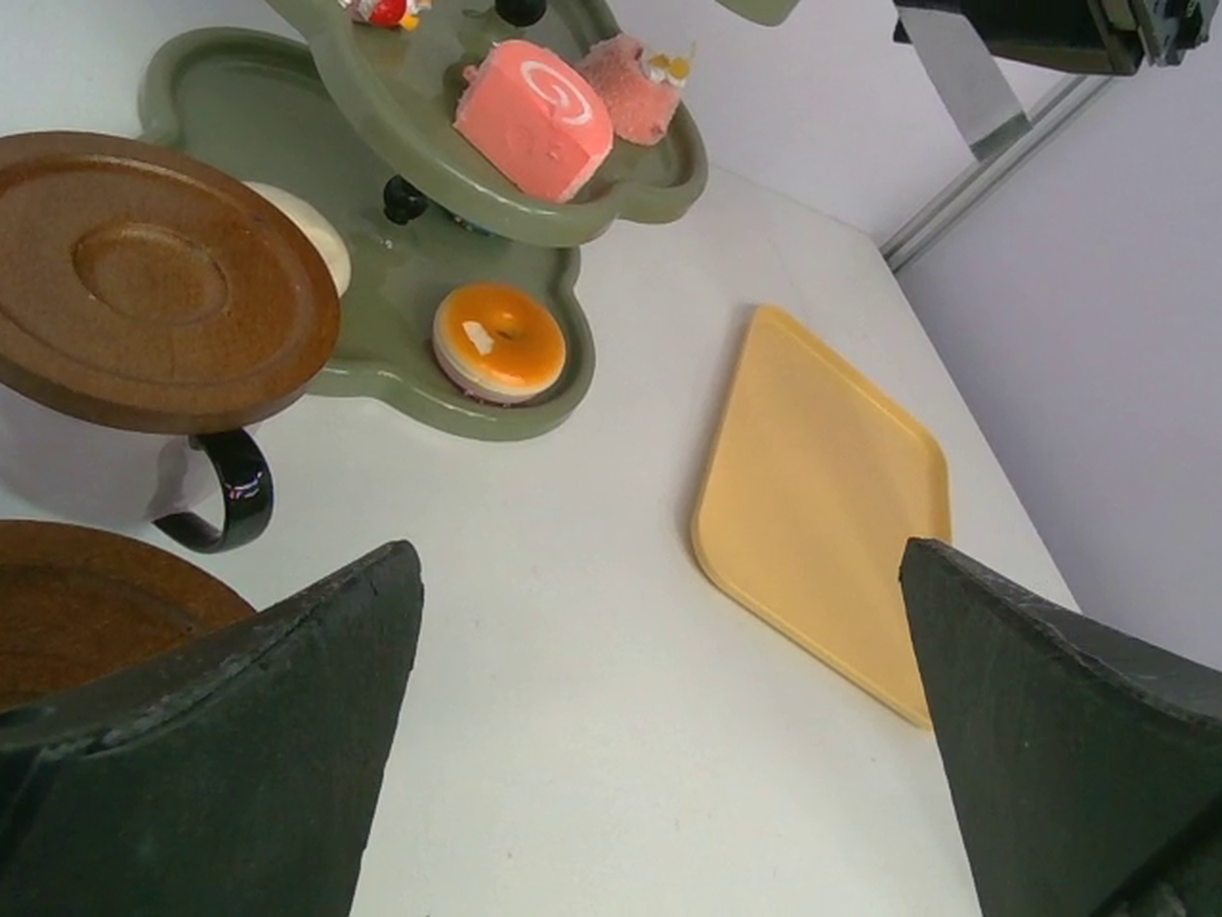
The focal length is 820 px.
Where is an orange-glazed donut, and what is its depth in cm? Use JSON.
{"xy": [503, 339], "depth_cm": 42.2}
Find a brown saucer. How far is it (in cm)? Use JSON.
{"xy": [125, 277], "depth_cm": 24.2}
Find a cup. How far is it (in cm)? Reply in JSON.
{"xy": [251, 490], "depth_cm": 24.9}
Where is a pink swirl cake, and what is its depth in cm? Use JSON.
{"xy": [531, 119], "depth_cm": 32.1}
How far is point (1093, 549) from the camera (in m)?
0.80
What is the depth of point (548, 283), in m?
0.52
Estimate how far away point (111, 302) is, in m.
0.23
